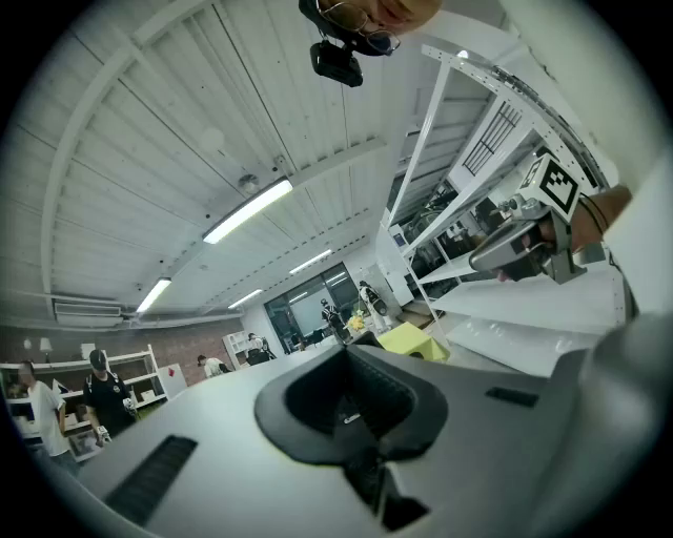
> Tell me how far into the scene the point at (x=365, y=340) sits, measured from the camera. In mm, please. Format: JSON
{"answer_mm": 453}
